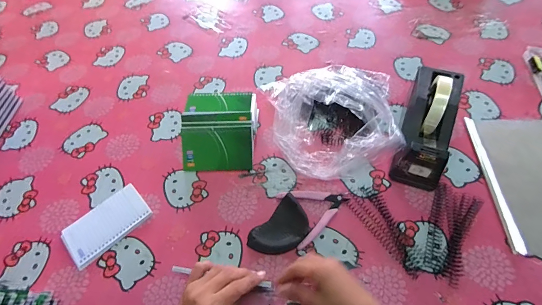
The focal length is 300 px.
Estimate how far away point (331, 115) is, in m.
0.47
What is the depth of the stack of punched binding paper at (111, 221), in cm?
51.2
